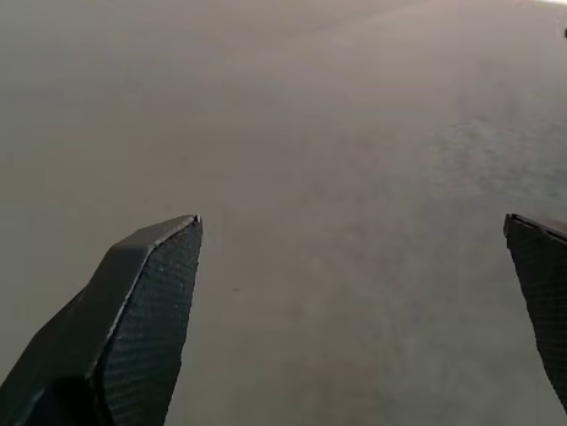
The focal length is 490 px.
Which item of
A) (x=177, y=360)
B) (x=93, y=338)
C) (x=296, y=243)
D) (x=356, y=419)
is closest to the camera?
(x=93, y=338)

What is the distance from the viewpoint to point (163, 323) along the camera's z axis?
0.081m

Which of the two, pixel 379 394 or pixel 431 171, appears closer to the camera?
pixel 379 394

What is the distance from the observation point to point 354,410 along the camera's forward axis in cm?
13.6

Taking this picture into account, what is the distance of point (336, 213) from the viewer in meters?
0.199

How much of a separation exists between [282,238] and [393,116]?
11.5 cm

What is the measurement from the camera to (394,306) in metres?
0.167

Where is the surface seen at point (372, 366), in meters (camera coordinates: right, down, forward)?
(0.027, 0.046, 0.148)

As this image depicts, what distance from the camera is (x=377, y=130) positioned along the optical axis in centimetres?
24.7

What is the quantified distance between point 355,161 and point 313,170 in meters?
0.022

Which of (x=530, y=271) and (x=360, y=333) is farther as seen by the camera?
(x=360, y=333)

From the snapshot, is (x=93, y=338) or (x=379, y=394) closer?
(x=93, y=338)

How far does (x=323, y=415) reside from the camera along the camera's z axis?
134 millimetres

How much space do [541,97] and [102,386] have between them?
1.061ft

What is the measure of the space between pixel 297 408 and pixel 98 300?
0.083 meters

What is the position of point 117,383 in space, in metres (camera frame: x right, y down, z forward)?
(-0.022, 0.022, 0.065)

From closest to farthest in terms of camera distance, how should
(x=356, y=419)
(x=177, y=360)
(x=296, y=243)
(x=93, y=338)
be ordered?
(x=93, y=338) → (x=177, y=360) → (x=356, y=419) → (x=296, y=243)

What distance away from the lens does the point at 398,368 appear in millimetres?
148

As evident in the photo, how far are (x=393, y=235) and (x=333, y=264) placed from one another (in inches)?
1.23

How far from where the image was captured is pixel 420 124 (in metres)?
0.256

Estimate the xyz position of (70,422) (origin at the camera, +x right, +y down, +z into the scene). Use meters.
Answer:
(-0.026, 0.026, 0.061)

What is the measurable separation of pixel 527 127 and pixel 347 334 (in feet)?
0.618

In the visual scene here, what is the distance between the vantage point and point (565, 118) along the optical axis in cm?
28.7
